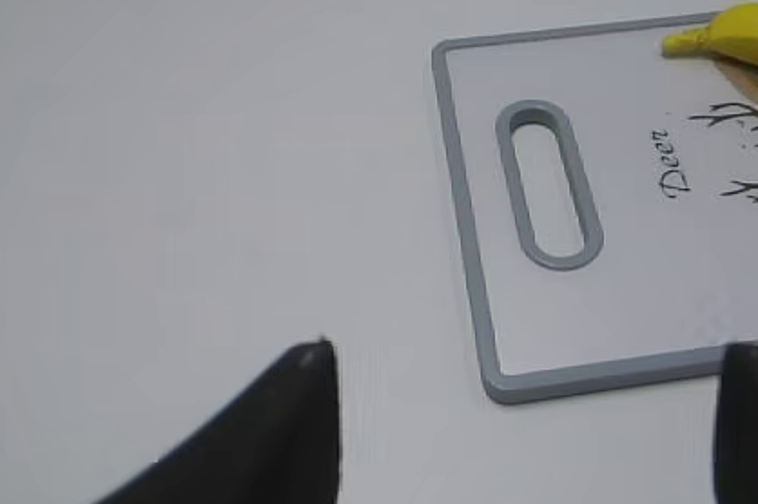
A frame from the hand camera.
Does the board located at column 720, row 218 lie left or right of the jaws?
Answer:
Right.
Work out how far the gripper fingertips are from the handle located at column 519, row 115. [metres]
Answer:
Approx. 0.362 m.
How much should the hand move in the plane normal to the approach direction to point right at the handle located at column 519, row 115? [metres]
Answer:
Right 0.001 m, down 0.064 m.
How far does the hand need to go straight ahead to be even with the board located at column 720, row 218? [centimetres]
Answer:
Approx. 29.3 cm.
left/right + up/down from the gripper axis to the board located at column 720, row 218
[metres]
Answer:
Right 0.097 m, down 0.096 m.
